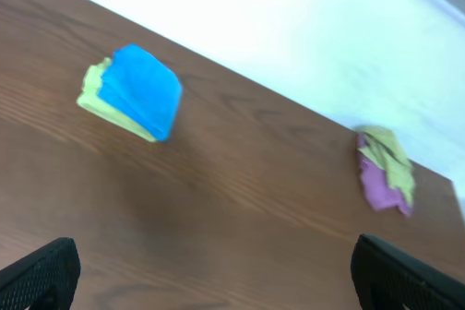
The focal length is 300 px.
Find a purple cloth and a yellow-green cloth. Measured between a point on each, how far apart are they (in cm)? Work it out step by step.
Purple cloth: at (385, 197), depth: about 77.7 cm
Yellow-green cloth: at (383, 151), depth: about 80.6 cm
Gap across the image: about 12.0 cm
Depth gap = 80.6 - 77.7 = 2.9 cm
Distance = sqrt(gap across the image^2 + depth gap^2) = sqrt(12.0^2 + 2.9^2) = 12.3 cm
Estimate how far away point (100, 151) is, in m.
0.529
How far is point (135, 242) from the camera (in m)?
0.488
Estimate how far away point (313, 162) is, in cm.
75.5
